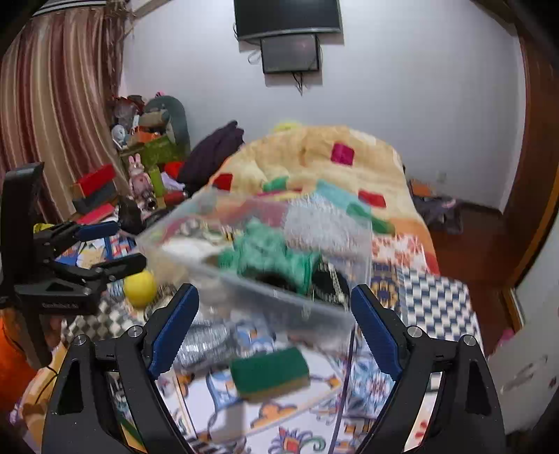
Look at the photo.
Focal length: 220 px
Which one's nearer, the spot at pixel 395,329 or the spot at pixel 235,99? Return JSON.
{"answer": "spot at pixel 395,329"}
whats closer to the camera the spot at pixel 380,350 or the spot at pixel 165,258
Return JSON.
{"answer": "spot at pixel 380,350"}
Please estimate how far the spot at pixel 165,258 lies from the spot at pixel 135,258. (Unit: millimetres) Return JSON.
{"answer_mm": 59}
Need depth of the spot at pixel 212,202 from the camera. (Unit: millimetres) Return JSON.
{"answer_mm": 346}
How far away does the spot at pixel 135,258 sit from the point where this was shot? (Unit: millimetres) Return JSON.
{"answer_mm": 155}
